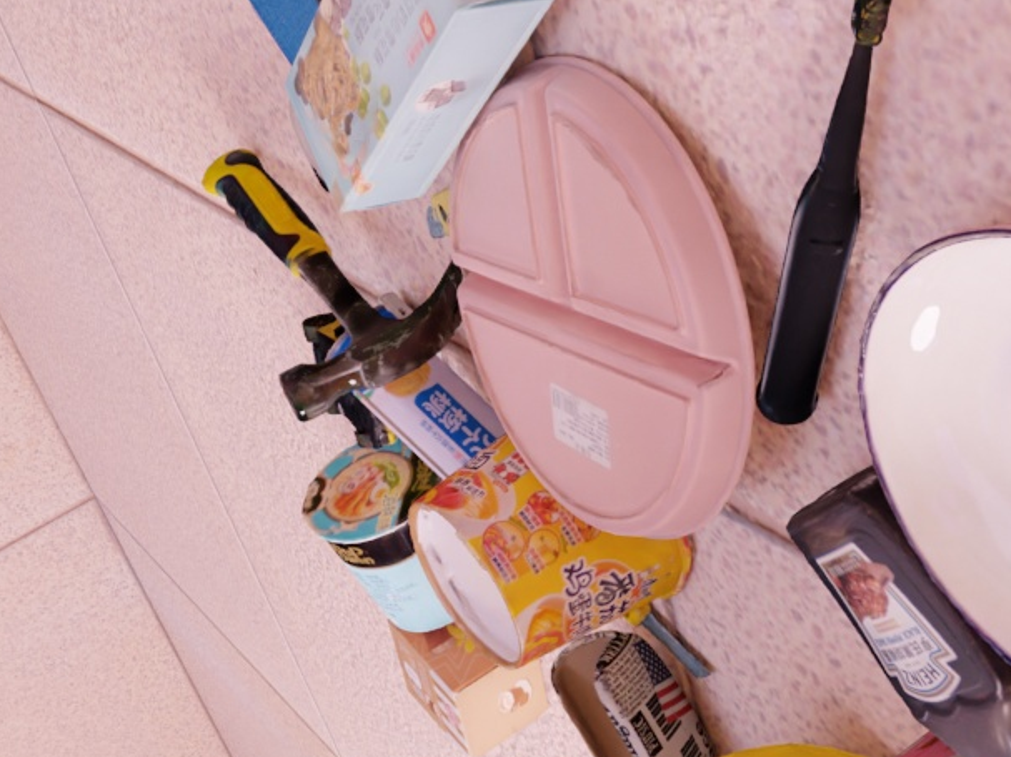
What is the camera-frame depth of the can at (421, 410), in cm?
94.1
